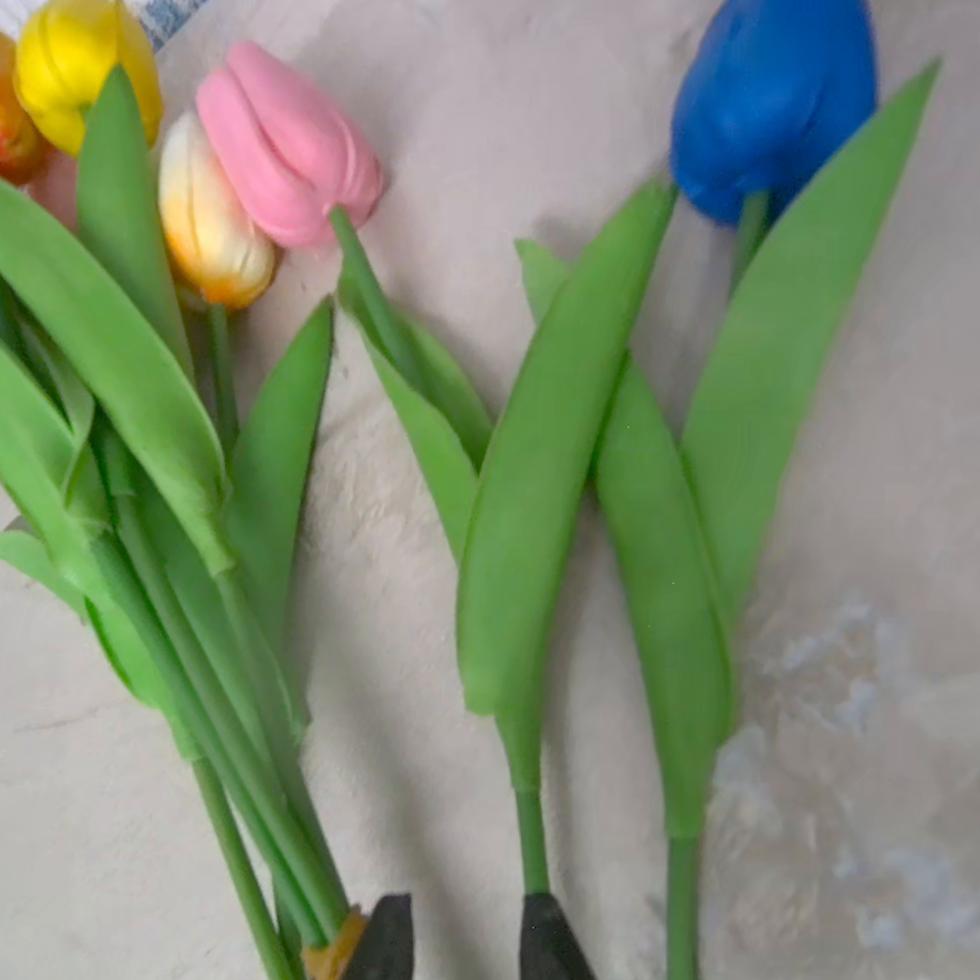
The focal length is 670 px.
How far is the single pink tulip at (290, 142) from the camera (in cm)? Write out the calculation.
Physical size: about 3.0 cm
Edges: (236, 195), (331, 103)
Size in the image = sqrt((331 - 236)^2 + (195 - 103)^2) = 132 px
Distance from the camera = focal length * physical size / size in the image = 670 * 3.0 / 132 = 15.2 cm
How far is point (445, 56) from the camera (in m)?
0.17
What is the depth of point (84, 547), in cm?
13.9
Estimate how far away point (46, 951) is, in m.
0.19
